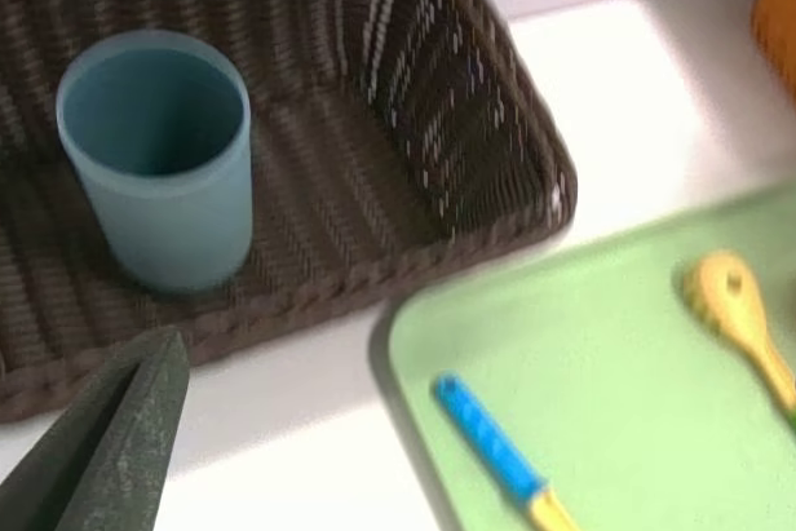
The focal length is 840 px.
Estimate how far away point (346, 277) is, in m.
0.334
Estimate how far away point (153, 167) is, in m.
0.395
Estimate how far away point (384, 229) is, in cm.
45.1
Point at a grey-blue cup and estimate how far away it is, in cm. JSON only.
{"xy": [151, 92], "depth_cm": 35.3}
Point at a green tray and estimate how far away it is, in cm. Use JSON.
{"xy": [627, 399], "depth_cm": 44.2}
